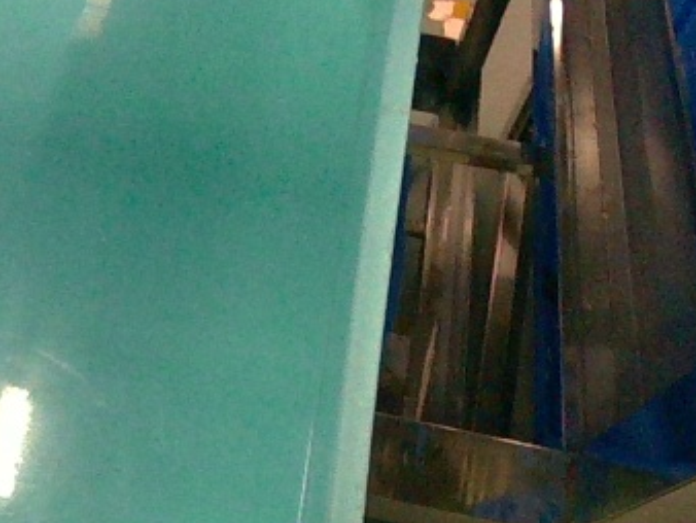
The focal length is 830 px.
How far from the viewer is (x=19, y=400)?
0.624 ft

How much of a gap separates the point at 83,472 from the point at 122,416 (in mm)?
16

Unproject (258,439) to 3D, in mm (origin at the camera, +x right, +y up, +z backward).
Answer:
(-21, -42, -188)

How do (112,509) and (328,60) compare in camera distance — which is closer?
(112,509)

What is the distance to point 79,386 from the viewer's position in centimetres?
19.3

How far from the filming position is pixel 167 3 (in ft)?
0.781

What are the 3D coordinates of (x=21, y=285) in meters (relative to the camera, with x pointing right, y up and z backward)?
(-0.083, -0.006, -0.203)

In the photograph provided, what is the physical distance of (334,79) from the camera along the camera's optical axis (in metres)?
0.229

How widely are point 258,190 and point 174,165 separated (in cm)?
2.4

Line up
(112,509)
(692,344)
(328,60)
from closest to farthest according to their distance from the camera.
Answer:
(112,509) < (328,60) < (692,344)

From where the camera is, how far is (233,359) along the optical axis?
198mm

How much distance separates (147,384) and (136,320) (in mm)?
17

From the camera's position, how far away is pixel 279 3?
0.238 metres

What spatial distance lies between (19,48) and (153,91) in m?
0.042

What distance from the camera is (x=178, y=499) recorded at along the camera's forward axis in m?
0.182

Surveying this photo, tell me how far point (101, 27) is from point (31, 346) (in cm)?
9.5

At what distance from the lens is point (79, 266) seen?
0.678ft

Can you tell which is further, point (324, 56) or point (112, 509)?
point (324, 56)

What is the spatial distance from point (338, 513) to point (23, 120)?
0.578ft

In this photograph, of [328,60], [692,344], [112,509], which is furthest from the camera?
[692,344]

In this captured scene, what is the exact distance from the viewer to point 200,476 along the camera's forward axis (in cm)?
18.4

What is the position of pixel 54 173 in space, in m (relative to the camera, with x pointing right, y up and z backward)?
(-0.078, 0.024, -0.217)
